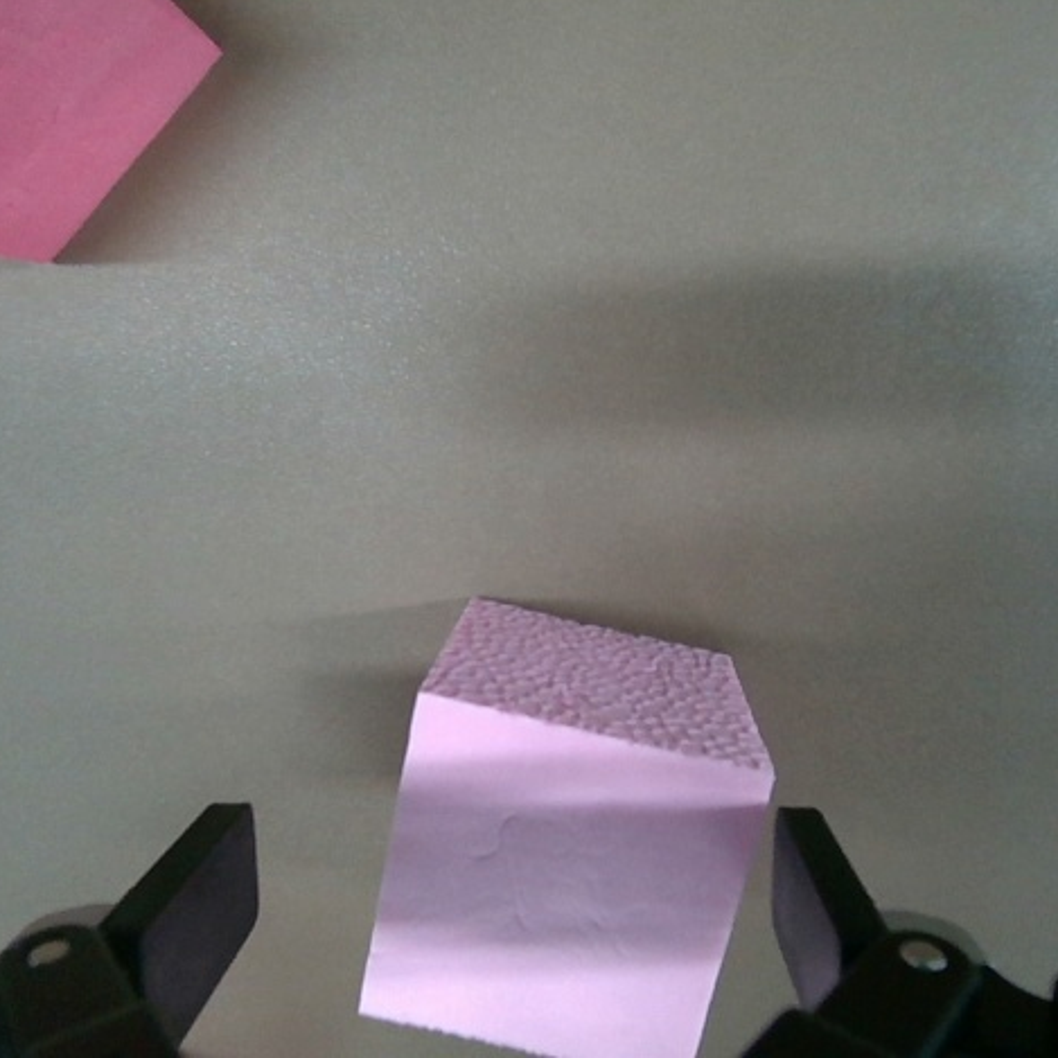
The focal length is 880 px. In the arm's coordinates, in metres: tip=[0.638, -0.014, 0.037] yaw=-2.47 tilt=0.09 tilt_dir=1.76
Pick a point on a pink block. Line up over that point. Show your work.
Pink block: at (576, 869)
Spot straight below the gripper: (513, 856)
Error right in the picture ≈ 0.013 m
Error up in the picture ≈ 0.009 m
Picture right, in the arm's axes = (cos(yaw), sin(yaw)) = (cos(-2.47), sin(-2.47)) = (-0.783, -0.622)
Picture up, in the arm's axes = (-sin(yaw), cos(yaw)) = (0.622, -0.783)
Move = error right * picture right + error up * picture up = 0.013 * (-0.783, -0.622) + 0.009 * (0.622, -0.783) = (-0.005, -0.015) m
Goal = tip + move = (0.638, -0.014) + (-0.005, -0.015) = (0.633, -0.029) m
Distance to move = sqrt((-0.005)^2 + (-0.015)^2) = 0.016 m
Lined up before the move (within 0.02 m)? 0.016 < 0.02, so yes
